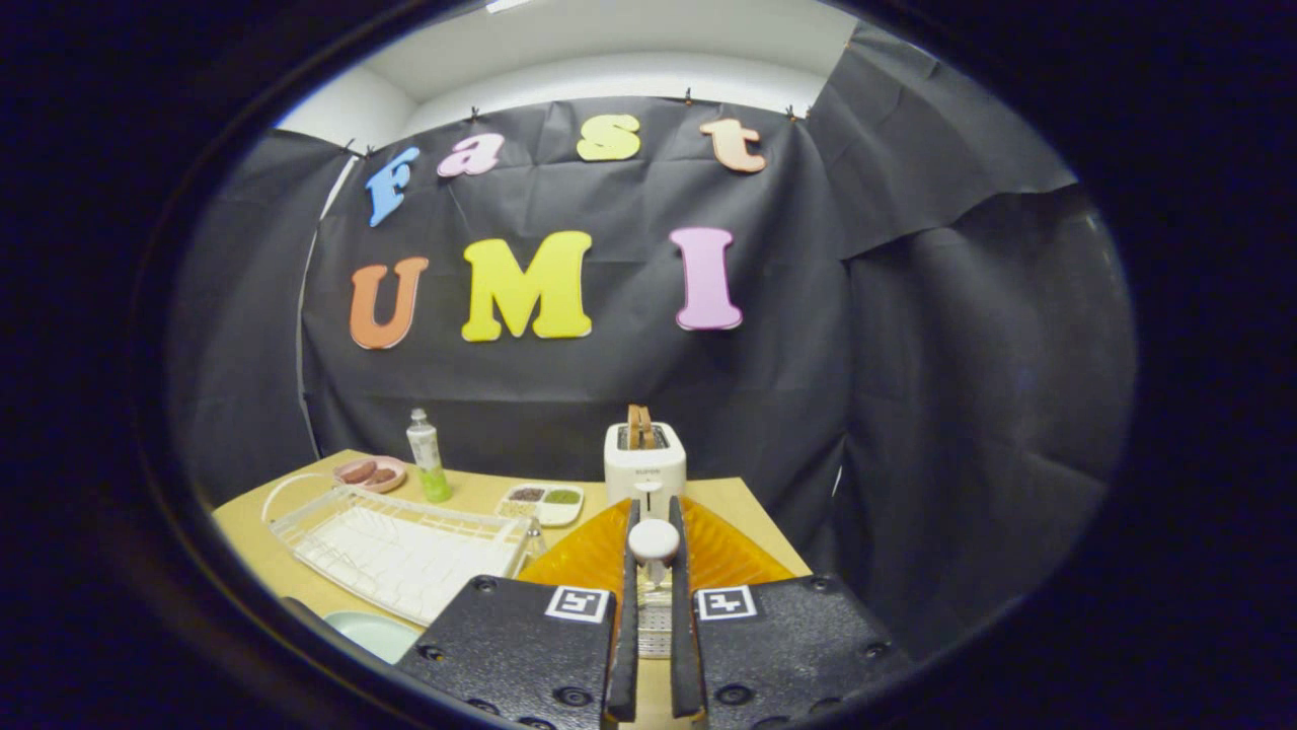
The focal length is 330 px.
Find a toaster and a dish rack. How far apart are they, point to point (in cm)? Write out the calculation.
Toaster: at (641, 469), depth: about 43.5 cm
Dish rack: at (430, 554), depth: about 31.3 cm
Difference in the image plane: about 34.9 cm
Depth difference = 43.5 - 31.3 = 12.2 cm
Distance = sqrt(difference in the image plane^2 + depth difference^2) = sqrt(34.9^2 + 12.2^2) = 37.0 cm
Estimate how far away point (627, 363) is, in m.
0.779
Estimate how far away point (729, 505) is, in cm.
54.3
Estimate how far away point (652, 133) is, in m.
0.748
